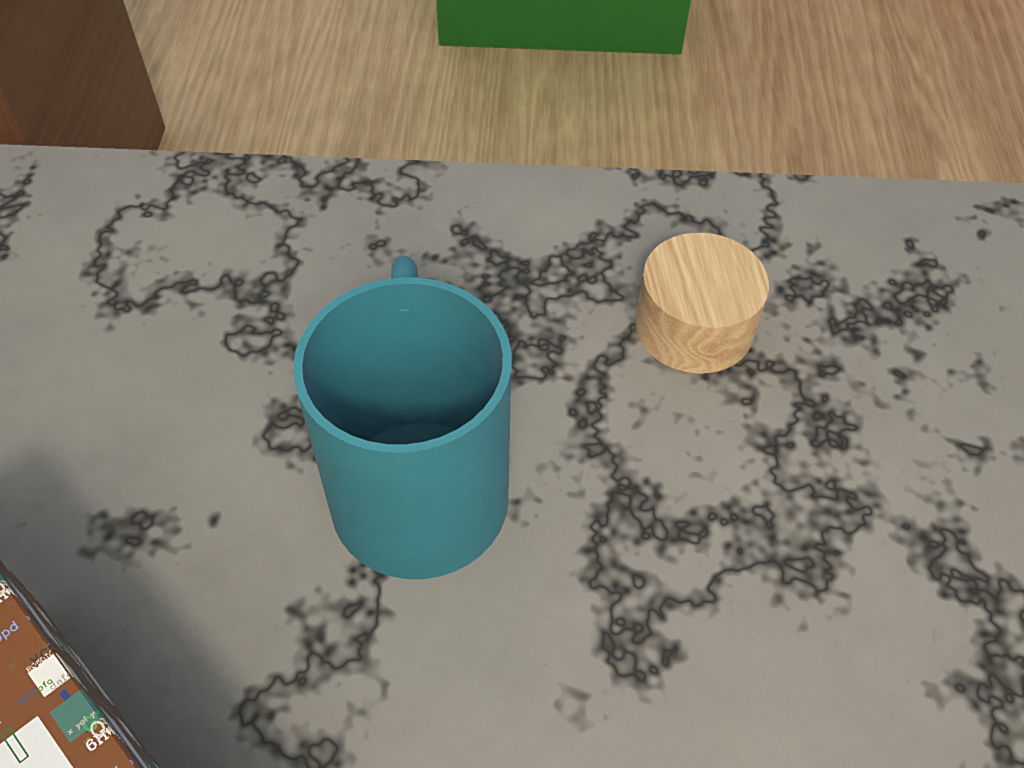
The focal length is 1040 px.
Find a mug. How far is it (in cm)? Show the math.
Pixel: (409, 392)
Endpoints: (379, 280), (458, 569)
Apparent size = sqrt((458 - 379)^2 + (569 - 280)^2) = 300 px
True size ≈ 11.9 cm
Depth = focal length * true size / apparent size = 1040 * 11.9 / 300 = 41.3 cm
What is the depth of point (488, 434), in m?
0.352
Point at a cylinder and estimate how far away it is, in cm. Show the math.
Pixel: (700, 302)
Endpoints: (676, 368), (720, 236)
Apparent size = sqrt((720 - 676)^2 + (368 - 236)^2) = 139 px
True size ≈ 6.4 cm
Depth = focal length * true size / apparent size = 1040 * 6.4 / 139 = 47.9 cm
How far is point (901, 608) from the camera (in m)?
0.408
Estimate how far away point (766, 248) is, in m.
0.518
